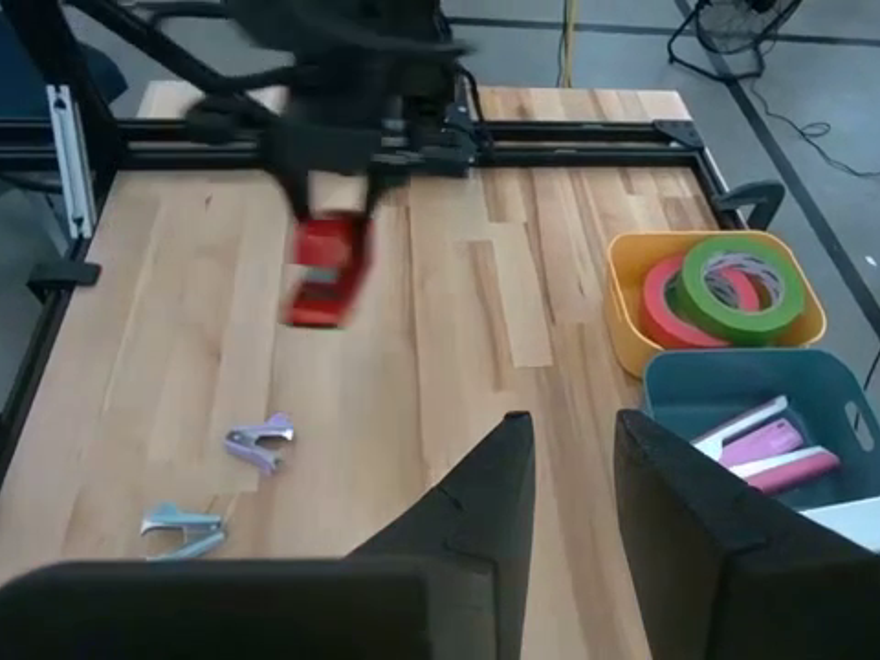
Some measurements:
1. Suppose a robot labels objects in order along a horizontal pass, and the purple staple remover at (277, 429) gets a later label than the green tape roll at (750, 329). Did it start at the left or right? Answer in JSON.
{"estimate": "right"}
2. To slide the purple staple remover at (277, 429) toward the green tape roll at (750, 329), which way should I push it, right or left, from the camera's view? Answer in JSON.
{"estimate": "right"}
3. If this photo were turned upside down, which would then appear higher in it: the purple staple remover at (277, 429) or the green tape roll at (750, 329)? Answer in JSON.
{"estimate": "the purple staple remover"}
